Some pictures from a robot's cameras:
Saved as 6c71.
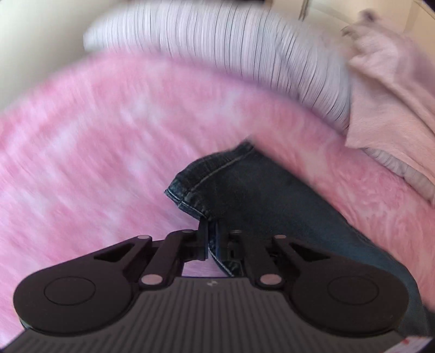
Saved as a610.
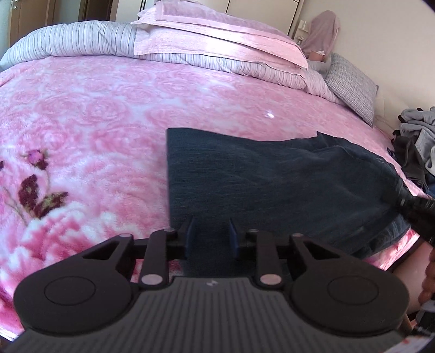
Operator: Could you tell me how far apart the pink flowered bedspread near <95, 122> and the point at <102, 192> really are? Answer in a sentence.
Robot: The real-world distance between the pink flowered bedspread near <95, 122> and the point at <102, 192> is approximately 0.16 m.
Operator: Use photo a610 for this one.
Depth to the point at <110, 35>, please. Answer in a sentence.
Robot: Measured from the camera, the point at <110, 35> is 0.54 m away.
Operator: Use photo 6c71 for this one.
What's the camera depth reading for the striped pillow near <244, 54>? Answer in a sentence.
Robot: The distance between the lens and the striped pillow near <244, 54> is 0.32 m.
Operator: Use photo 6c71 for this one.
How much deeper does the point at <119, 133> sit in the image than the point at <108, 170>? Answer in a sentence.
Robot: How much farther the point at <119, 133> is than the point at <108, 170> from the camera: 0.03 m.
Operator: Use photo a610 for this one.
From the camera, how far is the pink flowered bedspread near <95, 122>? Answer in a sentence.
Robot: Looking through the camera, the pink flowered bedspread near <95, 122> is about 0.27 m away.
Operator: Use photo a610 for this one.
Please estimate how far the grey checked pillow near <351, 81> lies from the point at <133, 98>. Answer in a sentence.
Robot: The direct distance between the grey checked pillow near <351, 81> and the point at <133, 98> works out to 1.15 m.
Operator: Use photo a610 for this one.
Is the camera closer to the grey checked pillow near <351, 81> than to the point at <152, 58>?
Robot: no
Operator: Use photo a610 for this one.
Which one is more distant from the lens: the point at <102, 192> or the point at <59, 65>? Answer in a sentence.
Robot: Ranking the point at <102, 192> and the point at <59, 65> by depth, the farther comes out as the point at <59, 65>.
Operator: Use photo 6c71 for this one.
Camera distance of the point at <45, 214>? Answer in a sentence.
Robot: The distance from the camera to the point at <45, 214> is 0.16 m.
